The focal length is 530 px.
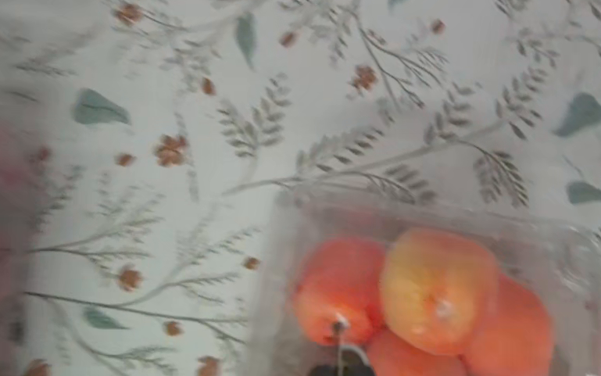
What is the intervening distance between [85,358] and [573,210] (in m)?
0.25

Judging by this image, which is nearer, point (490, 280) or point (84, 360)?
point (490, 280)

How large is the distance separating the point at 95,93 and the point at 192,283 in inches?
4.36

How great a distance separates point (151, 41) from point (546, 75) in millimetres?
223

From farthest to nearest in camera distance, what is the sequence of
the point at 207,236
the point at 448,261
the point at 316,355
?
the point at 207,236 > the point at 316,355 > the point at 448,261

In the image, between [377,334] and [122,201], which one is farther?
[122,201]

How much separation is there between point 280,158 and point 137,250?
0.269 feet

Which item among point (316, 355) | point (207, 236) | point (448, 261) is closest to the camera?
point (448, 261)

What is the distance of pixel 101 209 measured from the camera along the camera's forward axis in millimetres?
280

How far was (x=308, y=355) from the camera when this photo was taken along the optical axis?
0.25 meters

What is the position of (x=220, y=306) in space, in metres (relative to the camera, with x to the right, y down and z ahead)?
(-0.037, 0.051, 0.268)

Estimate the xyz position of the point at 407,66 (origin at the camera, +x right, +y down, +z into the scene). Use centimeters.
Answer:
(6.0, -6.5, 28.4)

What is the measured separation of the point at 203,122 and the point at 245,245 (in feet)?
0.21

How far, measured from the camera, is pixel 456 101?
278 millimetres

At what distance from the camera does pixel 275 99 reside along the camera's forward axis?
28.5 centimetres

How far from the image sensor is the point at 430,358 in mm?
211

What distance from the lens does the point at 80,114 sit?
29.0 centimetres

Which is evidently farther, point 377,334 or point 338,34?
point 338,34

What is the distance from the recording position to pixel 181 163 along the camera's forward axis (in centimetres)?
28.2

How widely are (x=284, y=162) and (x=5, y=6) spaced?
0.18 m

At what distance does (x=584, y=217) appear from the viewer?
26.3 cm

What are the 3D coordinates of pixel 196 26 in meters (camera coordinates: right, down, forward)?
(-0.059, -0.088, 0.297)

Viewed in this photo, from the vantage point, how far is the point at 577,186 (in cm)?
26.5
